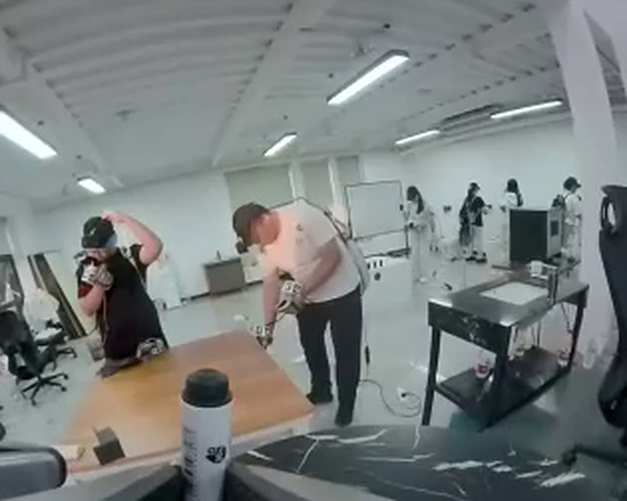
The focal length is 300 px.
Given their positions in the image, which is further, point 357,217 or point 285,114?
point 357,217

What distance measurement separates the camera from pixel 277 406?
1.05 metres

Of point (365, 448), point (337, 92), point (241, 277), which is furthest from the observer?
point (241, 277)

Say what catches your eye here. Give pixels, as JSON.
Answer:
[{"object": "marker", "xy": [204, 482]}]

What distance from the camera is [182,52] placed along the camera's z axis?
2212 millimetres

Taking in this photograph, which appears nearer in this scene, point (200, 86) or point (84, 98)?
point (84, 98)

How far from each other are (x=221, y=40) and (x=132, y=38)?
72.5 cm

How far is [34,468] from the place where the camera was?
0.255ft

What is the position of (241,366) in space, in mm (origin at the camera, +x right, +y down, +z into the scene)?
(-332, 573, 1388)

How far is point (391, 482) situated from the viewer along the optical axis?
0.41 metres

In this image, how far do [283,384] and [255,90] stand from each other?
3066mm

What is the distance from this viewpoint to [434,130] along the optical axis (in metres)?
6.00

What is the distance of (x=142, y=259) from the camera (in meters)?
1.63

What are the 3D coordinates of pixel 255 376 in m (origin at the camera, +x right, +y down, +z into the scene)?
(-0.241, 0.574, 1.286)

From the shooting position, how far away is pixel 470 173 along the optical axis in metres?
6.08

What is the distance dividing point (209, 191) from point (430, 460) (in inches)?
211.26

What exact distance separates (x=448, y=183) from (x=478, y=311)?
5.39m

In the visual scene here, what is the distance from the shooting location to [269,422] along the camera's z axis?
3.178ft
